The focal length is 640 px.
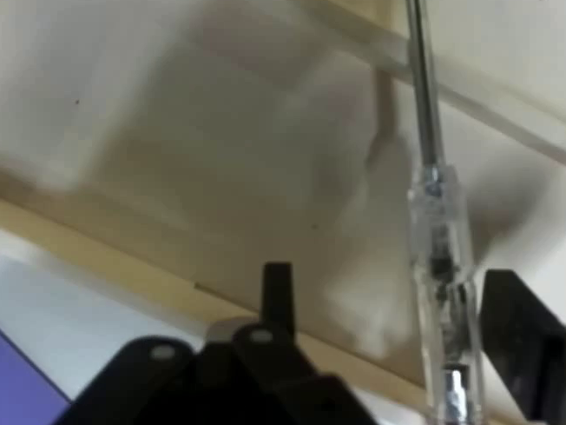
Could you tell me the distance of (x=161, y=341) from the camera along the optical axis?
4.61 inches

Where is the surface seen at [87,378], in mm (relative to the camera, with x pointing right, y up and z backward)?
(-59, -50, -189)

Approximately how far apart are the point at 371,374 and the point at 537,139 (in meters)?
0.08

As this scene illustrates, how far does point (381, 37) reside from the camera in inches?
7.03

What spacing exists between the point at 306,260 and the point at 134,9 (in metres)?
0.09

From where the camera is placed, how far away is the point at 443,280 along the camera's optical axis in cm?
15.6

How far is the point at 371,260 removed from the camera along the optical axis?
19.1 centimetres

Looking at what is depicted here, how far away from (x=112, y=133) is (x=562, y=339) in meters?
0.13

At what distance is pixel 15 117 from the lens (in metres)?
0.18

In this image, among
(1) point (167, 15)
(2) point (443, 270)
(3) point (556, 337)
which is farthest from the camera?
(1) point (167, 15)

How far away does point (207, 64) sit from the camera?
0.18 metres

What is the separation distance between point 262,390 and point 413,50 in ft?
0.34

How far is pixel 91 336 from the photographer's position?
0.19 metres

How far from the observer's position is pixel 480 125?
7.50 inches

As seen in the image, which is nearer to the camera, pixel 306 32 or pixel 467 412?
pixel 467 412

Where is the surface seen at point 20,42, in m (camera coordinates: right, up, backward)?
(-0.071, 0.046, -0.174)

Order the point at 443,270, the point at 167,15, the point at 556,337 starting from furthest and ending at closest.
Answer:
the point at 167,15 → the point at 443,270 → the point at 556,337

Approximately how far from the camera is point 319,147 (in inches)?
7.35

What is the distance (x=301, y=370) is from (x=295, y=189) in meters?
0.08

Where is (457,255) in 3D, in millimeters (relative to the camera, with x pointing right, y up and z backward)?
(43, -11, -157)

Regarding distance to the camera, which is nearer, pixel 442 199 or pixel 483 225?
pixel 442 199

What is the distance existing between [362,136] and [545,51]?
6.0 centimetres

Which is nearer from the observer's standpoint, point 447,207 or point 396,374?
point 447,207
